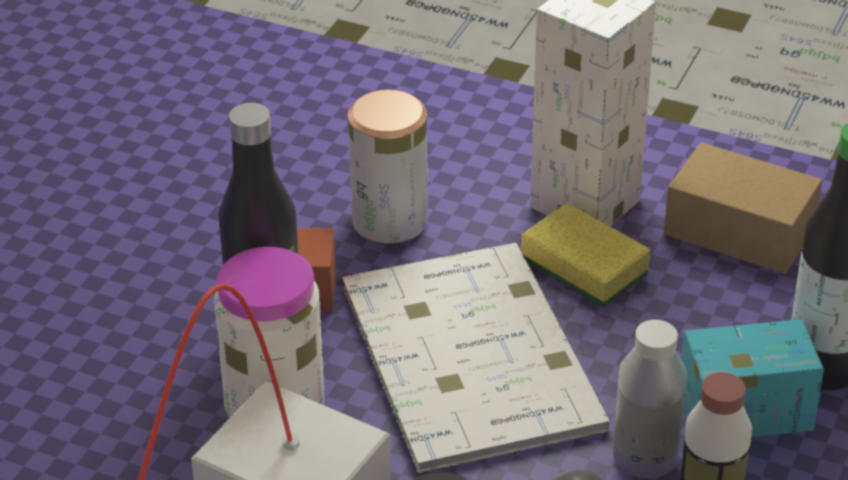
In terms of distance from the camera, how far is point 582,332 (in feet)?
5.337

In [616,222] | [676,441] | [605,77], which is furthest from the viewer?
[616,222]

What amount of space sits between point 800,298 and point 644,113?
0.797ft

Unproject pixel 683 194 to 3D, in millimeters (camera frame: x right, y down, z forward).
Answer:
(220, -39, 1686)

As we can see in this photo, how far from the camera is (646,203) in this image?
5.765 ft

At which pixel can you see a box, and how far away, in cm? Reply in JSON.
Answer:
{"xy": [591, 105], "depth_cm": 163.9}

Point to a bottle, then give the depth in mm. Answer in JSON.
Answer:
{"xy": [650, 403], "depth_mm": 1450}

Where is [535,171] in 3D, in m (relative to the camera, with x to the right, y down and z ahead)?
(0.097, -0.060, 1.724)

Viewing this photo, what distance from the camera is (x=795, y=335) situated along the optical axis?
1524 millimetres

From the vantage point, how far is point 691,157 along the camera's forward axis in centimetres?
172.0

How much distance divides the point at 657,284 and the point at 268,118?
394mm

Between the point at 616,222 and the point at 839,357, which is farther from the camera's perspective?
the point at 616,222

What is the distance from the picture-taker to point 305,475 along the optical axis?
1407 millimetres

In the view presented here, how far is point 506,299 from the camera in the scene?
5.386 feet

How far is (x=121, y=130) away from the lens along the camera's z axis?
1847 mm

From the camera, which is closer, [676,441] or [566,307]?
[676,441]

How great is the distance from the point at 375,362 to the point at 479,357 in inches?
3.32

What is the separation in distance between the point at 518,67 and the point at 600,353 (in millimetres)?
1604

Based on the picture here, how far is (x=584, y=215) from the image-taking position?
169.8 centimetres
